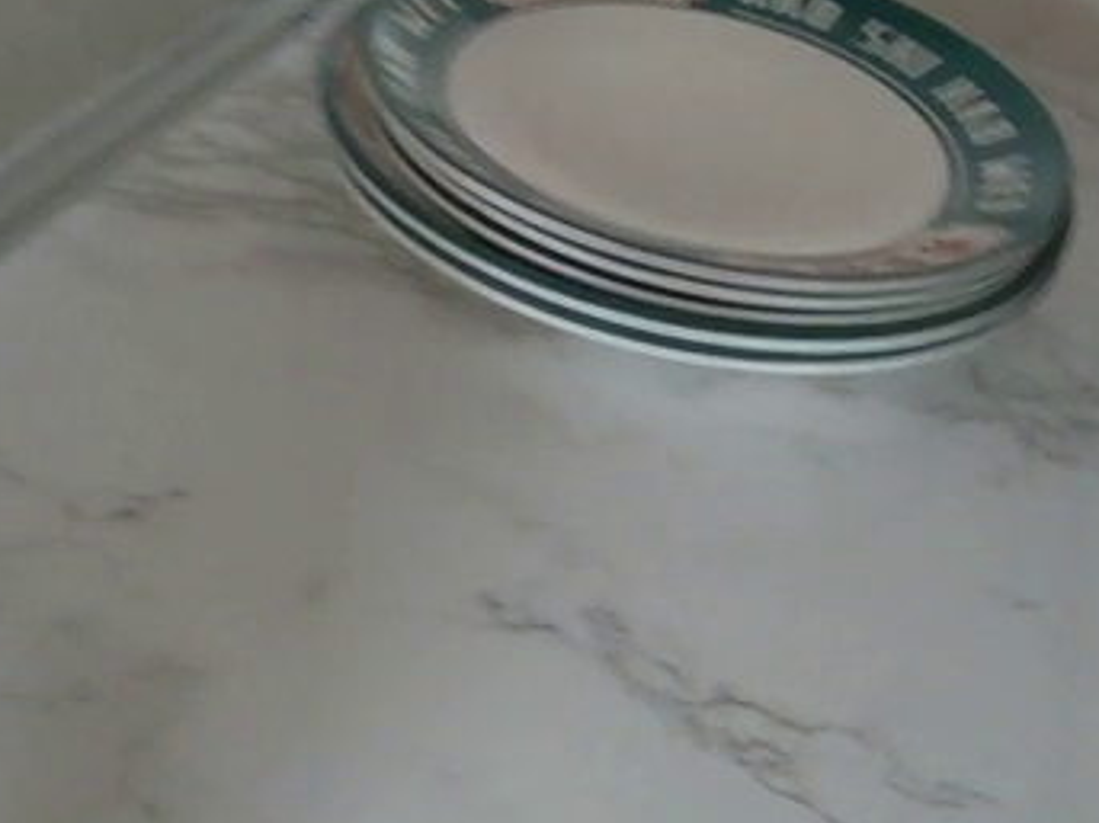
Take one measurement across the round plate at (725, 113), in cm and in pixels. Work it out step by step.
Actual size ≈ 17.9 cm
Edge pixels: (359, 29), (1067, 195)
Size in pixels = √((1067 − 359)² + (195 − 29)²) = 727 px
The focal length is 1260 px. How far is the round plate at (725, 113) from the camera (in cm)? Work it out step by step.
Depth = focal length × actual size ÷ size in pixels = 1260 × 17.9 ÷ 727 = 31.0 cm
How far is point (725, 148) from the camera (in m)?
0.33
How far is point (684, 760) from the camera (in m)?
0.22
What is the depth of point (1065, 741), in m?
0.23
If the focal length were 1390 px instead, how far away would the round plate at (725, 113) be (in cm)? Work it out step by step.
Depth = focal length × actual size ÷ size in pixels = 1390 × 17.9 ÷ 727 = 34.2 cm
